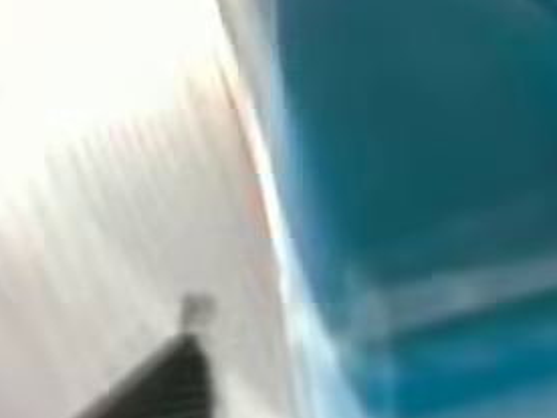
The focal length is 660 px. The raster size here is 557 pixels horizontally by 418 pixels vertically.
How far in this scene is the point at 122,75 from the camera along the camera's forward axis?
5.99 inches

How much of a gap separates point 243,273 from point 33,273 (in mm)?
65

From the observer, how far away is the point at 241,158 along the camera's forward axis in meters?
0.150

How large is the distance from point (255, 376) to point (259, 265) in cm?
3.5

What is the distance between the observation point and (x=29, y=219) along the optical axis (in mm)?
184

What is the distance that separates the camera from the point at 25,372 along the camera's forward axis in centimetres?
21.4

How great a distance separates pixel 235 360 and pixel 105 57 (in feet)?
0.275

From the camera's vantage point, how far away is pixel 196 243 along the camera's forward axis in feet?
0.546

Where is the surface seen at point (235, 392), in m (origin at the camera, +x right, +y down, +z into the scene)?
(-0.011, 0.049, 0.185)

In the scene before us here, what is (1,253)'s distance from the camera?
0.194m

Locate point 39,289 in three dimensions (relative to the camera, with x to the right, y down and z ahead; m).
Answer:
(-0.066, 0.022, 0.195)

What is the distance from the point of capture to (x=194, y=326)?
0.179 meters

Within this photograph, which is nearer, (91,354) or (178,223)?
(178,223)

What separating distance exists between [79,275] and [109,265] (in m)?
0.011

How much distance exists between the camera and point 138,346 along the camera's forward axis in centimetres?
19.1

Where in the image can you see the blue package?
(531,170)
